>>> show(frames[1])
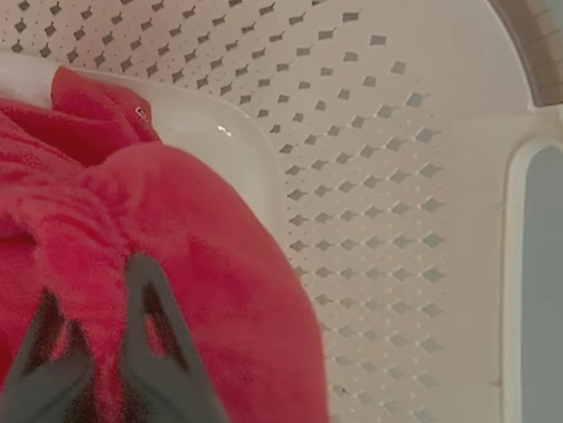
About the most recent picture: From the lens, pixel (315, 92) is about 9 inches away.
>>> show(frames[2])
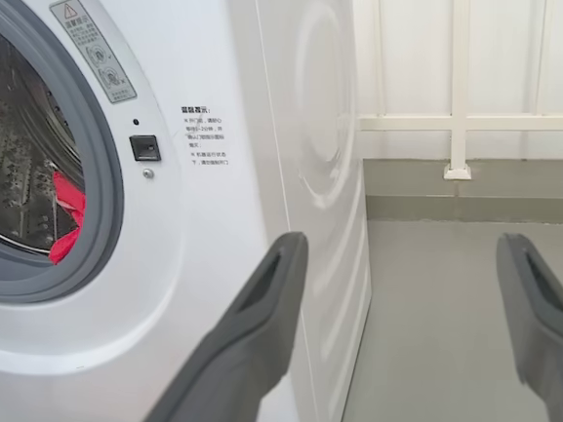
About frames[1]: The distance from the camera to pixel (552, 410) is 17 inches.
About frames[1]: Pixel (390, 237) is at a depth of 9 inches.
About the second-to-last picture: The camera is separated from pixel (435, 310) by 8 inches.
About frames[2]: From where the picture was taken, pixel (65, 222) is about 23 inches away.
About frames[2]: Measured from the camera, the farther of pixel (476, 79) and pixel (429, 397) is pixel (476, 79).
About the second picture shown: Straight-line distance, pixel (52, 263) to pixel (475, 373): 22 inches.
